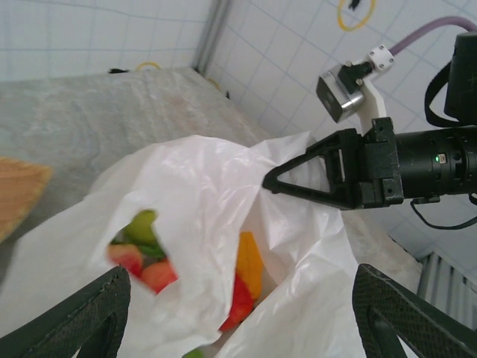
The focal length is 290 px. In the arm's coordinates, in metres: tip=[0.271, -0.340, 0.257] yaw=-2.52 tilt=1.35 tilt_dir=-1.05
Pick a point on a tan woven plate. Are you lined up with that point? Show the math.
Tan woven plate: pixel (24, 180)
Where the gripper would land, going straight down: below the image
Gap right in the image ≈ -0.172 m
Gap up in the image ≈ 0.193 m
Image right, in the arm's axes = (cos(yaw), sin(yaw)) = (cos(-2.52), sin(-2.52)) = (-0.813, -0.582)
Image up, in the arm's axes = (-sin(yaw), cos(yaw)) = (0.582, -0.813)
Move = gap right * image right + gap up * image up = -0.172 * (-0.813, -0.582) + 0.193 * (0.582, -0.813) = (0.252, -0.057) m
Target = tip + move = (0.271, -0.340) + (0.252, -0.057) = (0.523, -0.397) m
Length of the move = sqrt(0.252^2 + (-0.057)^2) = 0.258 m
Lined up (within 0.02 m)? 0.258 >= 0.02, so no
